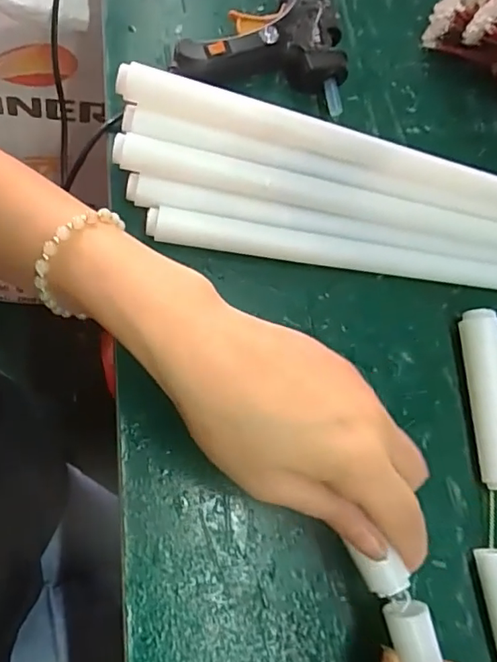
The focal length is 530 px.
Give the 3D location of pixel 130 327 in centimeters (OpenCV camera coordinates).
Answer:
(-4.7, -0.2, 20.2)

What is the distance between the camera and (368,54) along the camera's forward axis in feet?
1.183

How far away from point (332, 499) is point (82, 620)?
0.474m

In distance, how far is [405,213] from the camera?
0.310 metres

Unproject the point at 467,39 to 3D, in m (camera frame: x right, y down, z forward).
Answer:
(0.125, -0.175, 0.343)

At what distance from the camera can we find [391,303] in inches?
12.46

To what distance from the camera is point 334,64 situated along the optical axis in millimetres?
330

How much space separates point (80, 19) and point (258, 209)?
0.243 metres

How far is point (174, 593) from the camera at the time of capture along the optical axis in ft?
0.826

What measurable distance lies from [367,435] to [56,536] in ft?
1.129

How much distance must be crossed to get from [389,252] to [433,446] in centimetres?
10.3

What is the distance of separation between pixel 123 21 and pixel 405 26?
189mm

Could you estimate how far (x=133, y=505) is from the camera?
258 millimetres

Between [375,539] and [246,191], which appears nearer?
[375,539]

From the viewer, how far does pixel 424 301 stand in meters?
0.320

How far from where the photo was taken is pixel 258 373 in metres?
0.204

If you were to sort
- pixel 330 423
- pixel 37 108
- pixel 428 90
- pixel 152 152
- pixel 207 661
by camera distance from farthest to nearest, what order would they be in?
pixel 37 108 > pixel 428 90 > pixel 152 152 > pixel 207 661 > pixel 330 423

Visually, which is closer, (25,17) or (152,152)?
(152,152)

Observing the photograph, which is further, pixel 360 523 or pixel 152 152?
pixel 152 152

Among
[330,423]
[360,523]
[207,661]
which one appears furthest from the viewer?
[207,661]

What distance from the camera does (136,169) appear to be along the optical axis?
285 mm

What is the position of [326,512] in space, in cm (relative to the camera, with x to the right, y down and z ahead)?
(2.7, 7.0, 22.4)

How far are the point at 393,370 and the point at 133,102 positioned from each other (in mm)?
201
